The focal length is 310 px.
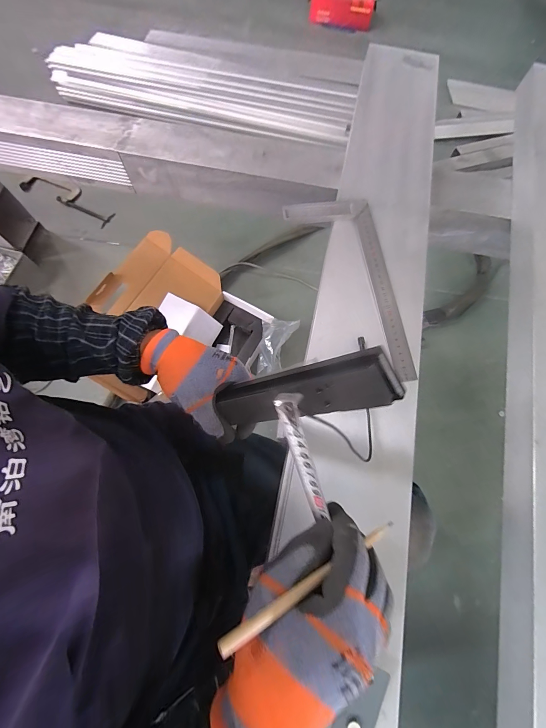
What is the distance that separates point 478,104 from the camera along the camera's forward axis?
1.377 m

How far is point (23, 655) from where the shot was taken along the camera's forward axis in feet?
0.537

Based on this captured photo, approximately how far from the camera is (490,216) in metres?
0.566

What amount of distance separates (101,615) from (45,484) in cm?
11.6

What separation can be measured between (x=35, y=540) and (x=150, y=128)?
726 mm

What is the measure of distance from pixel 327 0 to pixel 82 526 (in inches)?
94.19

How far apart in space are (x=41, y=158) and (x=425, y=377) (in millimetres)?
1183

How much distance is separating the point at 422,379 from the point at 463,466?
0.288 meters

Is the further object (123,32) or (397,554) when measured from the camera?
(123,32)

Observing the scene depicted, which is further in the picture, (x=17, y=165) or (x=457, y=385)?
(x=457, y=385)

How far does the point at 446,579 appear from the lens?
2.905 ft

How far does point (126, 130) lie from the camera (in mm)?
605

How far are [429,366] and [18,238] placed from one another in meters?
1.511

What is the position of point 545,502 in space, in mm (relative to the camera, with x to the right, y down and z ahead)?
(326, 166, 367)

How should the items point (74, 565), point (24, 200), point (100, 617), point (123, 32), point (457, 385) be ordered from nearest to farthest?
point (74, 565) < point (100, 617) < point (457, 385) < point (24, 200) < point (123, 32)

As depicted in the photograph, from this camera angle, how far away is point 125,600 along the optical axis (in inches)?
9.73

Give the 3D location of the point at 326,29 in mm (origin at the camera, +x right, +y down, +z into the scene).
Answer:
(283, -1780, 1613)

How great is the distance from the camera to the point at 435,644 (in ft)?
2.745

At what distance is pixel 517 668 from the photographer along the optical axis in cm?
33.1

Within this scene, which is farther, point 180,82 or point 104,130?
point 180,82

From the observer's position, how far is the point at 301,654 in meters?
0.191

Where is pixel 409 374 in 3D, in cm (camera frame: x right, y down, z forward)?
(18.2, 1.4, 40.6)

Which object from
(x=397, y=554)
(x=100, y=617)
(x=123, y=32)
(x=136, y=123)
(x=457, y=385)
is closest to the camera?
(x=100, y=617)
